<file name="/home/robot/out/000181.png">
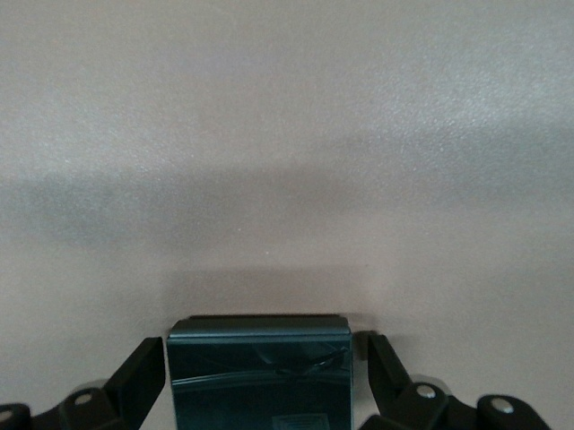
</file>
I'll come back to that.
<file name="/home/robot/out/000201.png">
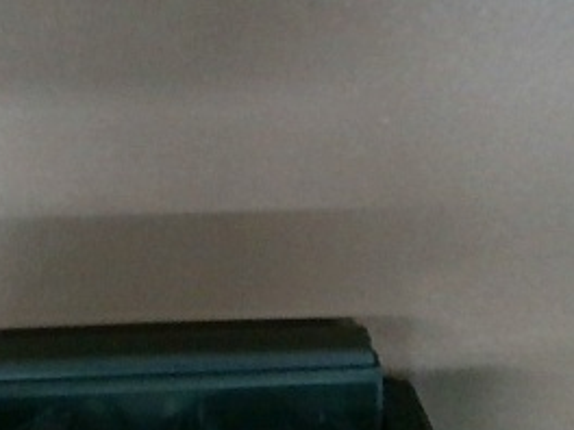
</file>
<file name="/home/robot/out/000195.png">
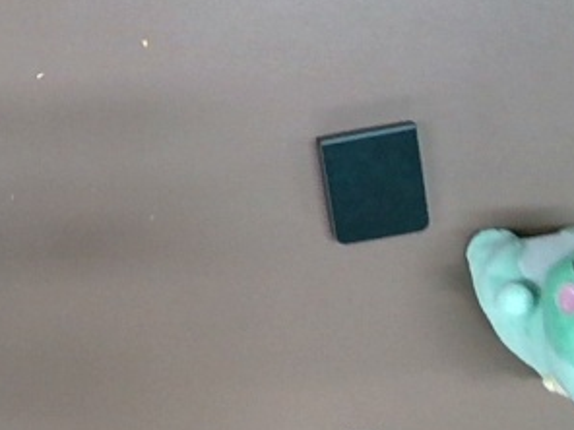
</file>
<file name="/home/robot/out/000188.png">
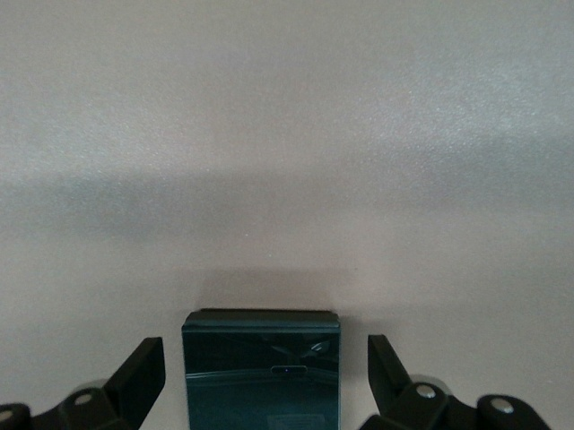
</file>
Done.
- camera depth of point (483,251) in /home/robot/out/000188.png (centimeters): 15.5
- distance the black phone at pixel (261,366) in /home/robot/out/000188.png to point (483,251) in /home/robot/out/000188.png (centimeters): 11.2
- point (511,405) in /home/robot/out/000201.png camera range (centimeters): 15.2
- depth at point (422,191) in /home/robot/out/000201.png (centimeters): 13.8
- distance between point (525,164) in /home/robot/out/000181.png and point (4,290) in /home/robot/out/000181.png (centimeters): 21.7
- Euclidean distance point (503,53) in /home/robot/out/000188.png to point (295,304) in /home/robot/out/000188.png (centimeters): 14.1
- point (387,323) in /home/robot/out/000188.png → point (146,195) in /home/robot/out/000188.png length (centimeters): 12.7
